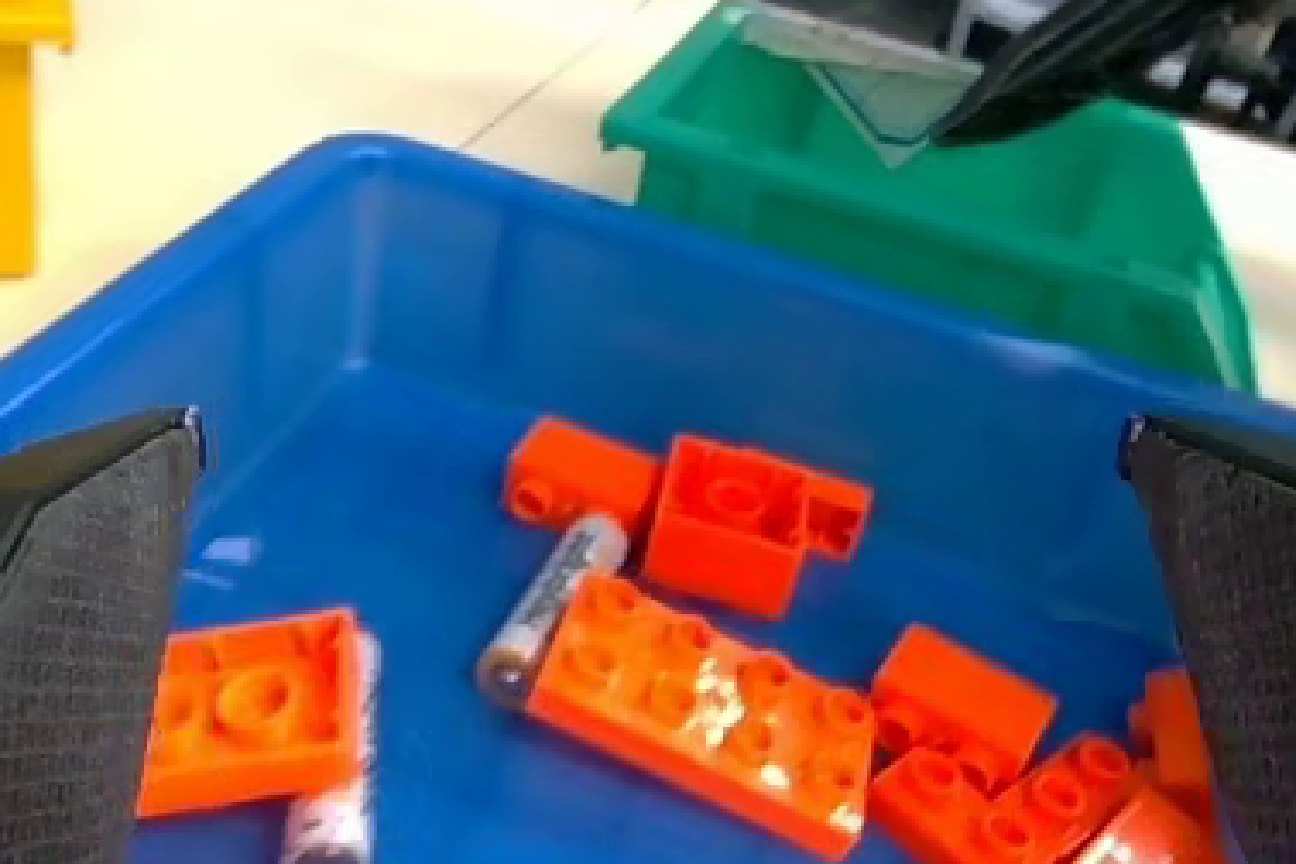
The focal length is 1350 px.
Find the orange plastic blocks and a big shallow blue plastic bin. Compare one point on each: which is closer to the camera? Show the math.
Orange plastic blocks: pixel (701, 701), depth ≈ 23.7 cm
Big shallow blue plastic bin: pixel (303, 262), depth ≈ 30.0 cm
Compare the depths: 23.7 < 30.0
Answer: orange plastic blocks
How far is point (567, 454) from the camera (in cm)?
29.4
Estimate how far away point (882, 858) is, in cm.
23.1
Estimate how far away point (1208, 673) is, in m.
0.089
